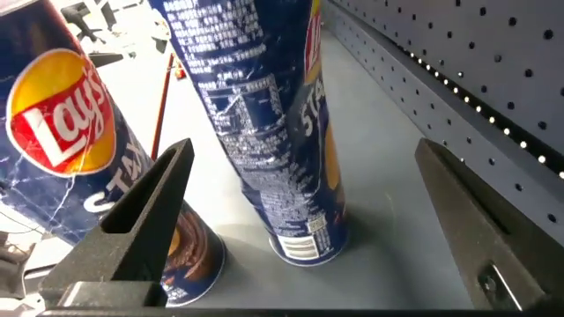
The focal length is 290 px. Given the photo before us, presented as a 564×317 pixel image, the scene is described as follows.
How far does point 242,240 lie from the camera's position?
250mm

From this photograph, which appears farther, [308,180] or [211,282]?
[211,282]

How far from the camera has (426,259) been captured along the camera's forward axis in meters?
0.209

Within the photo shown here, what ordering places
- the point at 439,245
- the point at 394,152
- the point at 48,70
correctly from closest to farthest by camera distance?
the point at 48,70, the point at 439,245, the point at 394,152

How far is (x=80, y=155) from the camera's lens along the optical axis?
118 millimetres

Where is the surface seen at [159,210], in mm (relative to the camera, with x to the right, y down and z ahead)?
(-39, 17, 92)

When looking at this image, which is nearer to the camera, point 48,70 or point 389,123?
point 48,70

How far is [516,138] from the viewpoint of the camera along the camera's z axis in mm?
207

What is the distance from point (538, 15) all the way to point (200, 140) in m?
0.322

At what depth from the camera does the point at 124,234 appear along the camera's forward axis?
0.078 metres

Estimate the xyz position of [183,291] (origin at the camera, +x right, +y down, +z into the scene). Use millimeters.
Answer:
(-68, 93, 200)

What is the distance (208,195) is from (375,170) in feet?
0.553

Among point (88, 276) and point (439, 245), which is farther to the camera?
point (439, 245)

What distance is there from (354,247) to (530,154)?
13.7cm

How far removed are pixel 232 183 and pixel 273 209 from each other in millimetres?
136

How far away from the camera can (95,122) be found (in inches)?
4.90

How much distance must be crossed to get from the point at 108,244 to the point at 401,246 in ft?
0.673

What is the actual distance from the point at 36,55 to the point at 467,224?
0.506 ft

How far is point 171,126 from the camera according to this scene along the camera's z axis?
15.52 inches

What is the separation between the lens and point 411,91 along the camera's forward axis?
29.4cm

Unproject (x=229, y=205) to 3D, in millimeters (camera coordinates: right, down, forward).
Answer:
(-50, 47, 280)

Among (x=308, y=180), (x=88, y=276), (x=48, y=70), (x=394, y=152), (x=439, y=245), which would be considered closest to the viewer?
(x=88, y=276)

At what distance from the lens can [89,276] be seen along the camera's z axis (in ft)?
0.219
